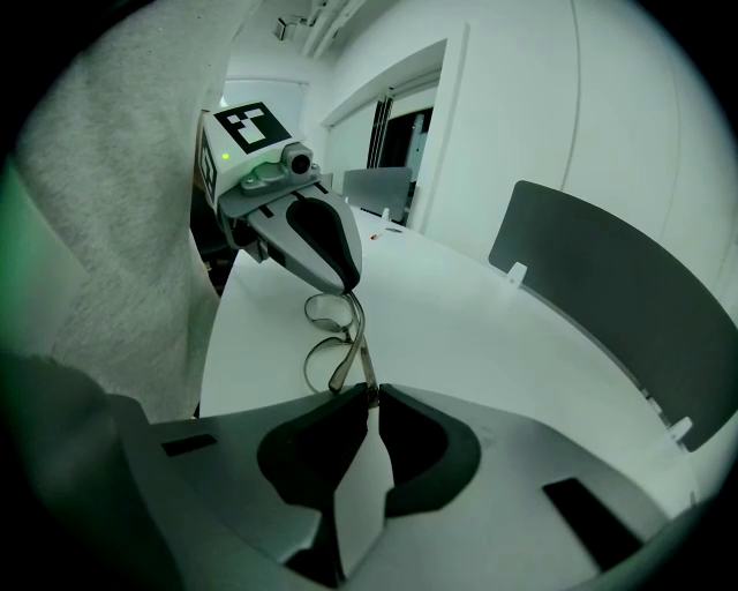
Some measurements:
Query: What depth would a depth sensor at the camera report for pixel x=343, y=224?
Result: 163 millimetres.
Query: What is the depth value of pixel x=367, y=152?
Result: 1289 millimetres.
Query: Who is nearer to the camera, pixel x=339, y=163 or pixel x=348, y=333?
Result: Pixel x=348, y=333.
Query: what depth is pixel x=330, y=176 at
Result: 1478 millimetres.
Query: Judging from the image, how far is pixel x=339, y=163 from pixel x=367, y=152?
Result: 642 millimetres.
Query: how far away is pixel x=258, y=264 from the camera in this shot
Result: 265 millimetres.
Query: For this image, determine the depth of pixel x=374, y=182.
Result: 873 millimetres.
